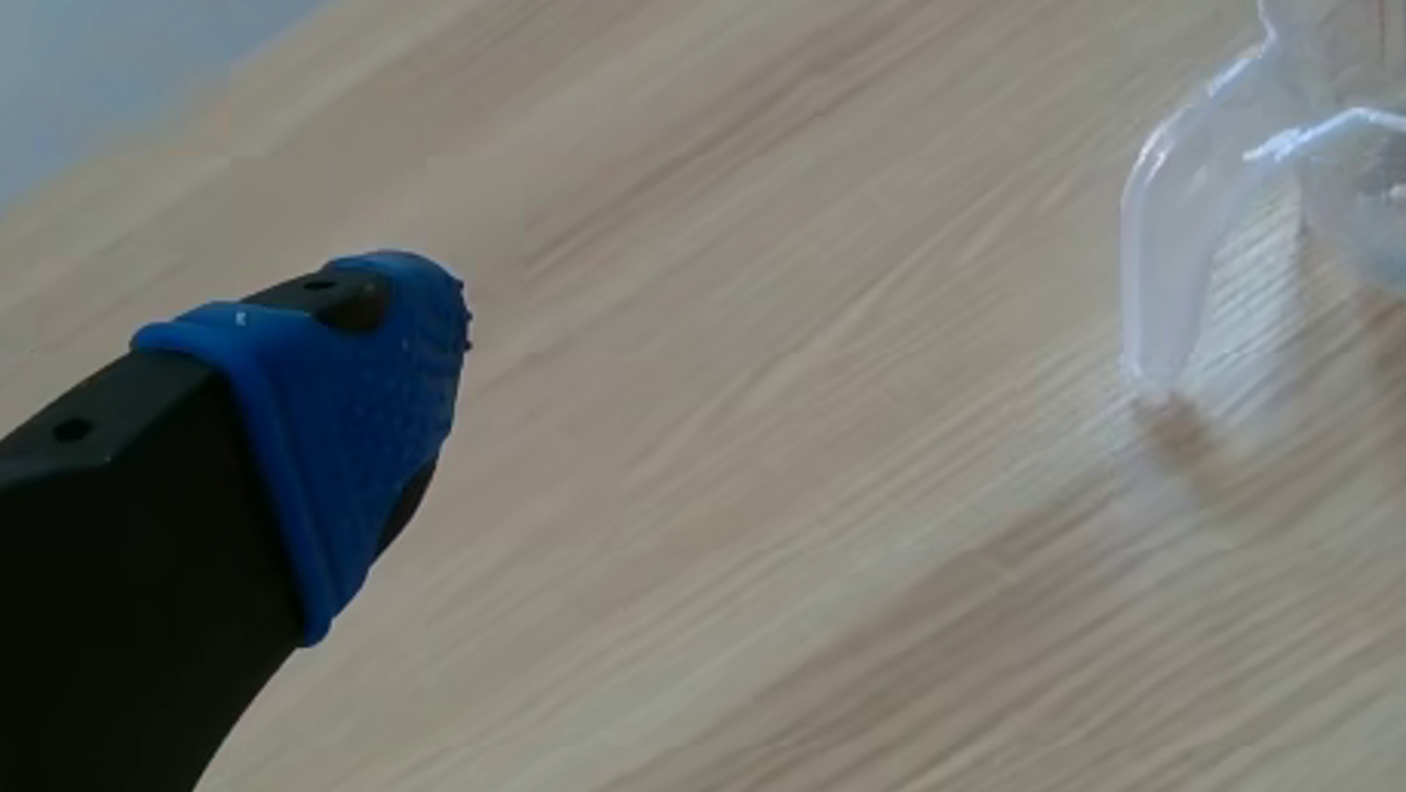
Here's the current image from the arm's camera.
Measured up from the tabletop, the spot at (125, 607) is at 9.0 inches.
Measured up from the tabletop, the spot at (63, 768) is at 9.0 inches.
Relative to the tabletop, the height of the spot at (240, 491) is 8.7 inches.
